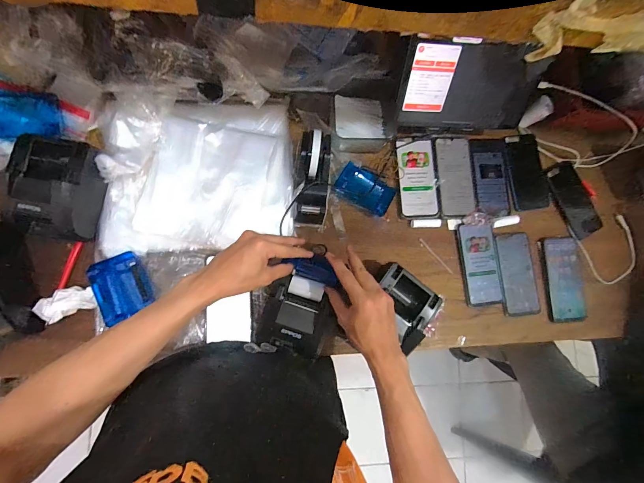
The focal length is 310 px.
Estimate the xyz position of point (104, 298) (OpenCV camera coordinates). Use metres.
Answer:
(-0.350, 0.092, 0.503)

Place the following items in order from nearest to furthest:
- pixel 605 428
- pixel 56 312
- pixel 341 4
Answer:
pixel 341 4, pixel 56 312, pixel 605 428

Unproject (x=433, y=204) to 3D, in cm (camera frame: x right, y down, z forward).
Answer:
(22.2, -7.3, 61.9)

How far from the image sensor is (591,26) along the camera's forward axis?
0.285 m

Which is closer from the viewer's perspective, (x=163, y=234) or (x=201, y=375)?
(x=201, y=375)

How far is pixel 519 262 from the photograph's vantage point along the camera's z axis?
63.0cm

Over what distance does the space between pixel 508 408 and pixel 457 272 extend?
1213mm

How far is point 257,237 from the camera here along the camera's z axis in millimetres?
412

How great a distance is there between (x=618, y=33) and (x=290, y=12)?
1.007ft

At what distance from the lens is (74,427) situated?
11.79 inches

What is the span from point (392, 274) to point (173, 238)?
383 mm

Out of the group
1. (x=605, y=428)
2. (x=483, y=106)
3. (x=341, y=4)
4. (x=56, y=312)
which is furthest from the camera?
(x=605, y=428)

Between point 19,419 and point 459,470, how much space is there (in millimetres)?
1593

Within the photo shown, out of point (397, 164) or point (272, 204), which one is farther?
point (397, 164)

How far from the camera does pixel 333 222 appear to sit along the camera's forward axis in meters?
0.598

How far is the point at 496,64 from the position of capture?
0.526 m

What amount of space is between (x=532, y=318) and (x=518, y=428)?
1.121 meters

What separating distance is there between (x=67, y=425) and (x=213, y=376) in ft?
0.627

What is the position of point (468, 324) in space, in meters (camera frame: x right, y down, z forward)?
(0.288, 0.163, 0.615)

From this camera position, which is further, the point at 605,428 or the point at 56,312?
the point at 605,428

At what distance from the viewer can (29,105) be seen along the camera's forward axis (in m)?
0.509

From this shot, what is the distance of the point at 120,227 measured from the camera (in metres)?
0.518

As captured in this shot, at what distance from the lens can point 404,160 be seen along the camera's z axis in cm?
62.4
